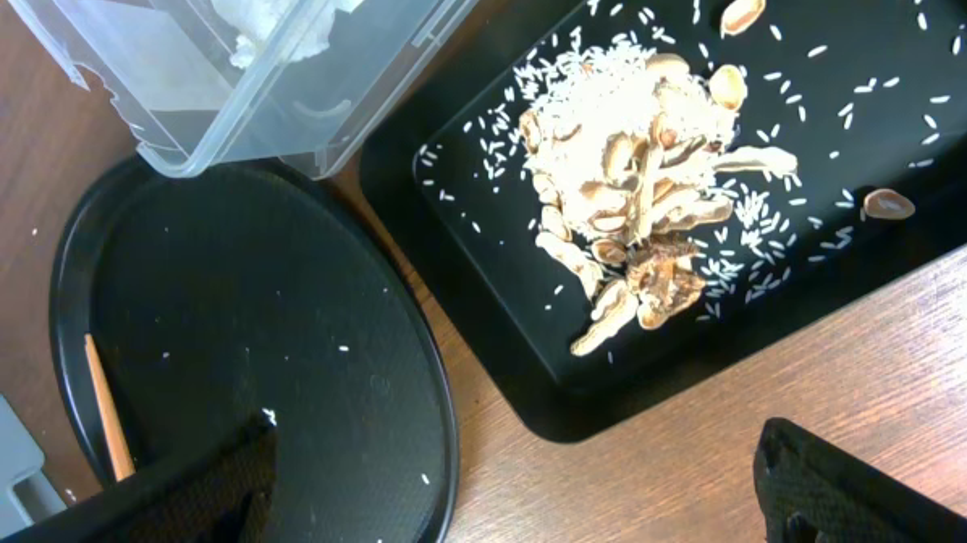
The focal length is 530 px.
Operator: Distance the end effector must still advance to come level with the black tray at x=490, y=275?
a) 10 centimetres
b) 19 centimetres
c) 38 centimetres
Robot: b
